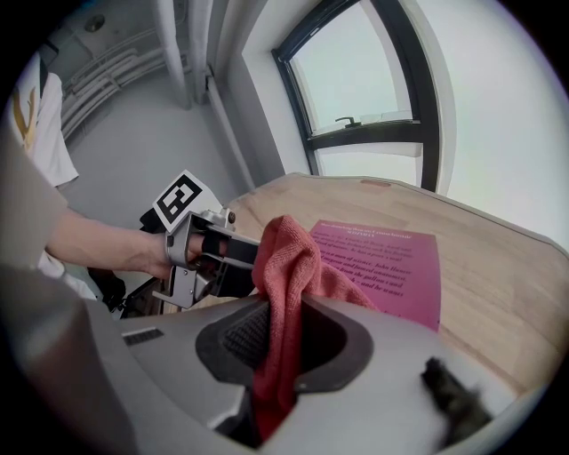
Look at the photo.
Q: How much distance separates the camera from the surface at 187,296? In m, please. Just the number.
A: 0.123
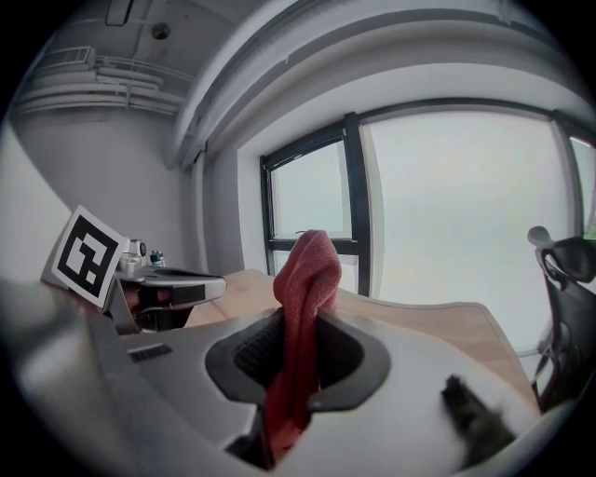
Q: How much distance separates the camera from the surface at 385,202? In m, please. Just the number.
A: 0.788
